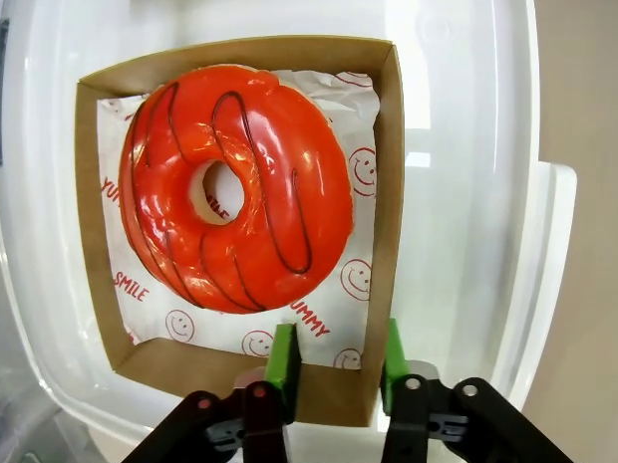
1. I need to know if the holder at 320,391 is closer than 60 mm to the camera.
No
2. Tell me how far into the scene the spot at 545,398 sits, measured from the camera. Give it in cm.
I'd estimate 14.8 cm.
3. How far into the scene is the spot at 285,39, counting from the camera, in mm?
Looks like 103 mm.
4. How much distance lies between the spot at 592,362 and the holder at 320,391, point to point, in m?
Just about 0.143 m.
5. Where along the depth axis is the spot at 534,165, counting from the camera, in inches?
About 4.2 in from the camera.
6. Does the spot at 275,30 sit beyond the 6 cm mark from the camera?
Yes
